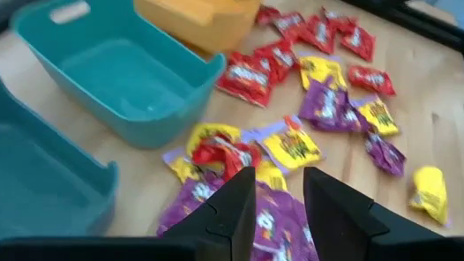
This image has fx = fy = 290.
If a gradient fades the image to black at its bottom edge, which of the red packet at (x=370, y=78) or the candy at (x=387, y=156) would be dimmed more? the candy
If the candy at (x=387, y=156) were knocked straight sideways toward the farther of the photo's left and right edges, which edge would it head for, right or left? left
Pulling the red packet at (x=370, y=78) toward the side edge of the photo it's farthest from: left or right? left
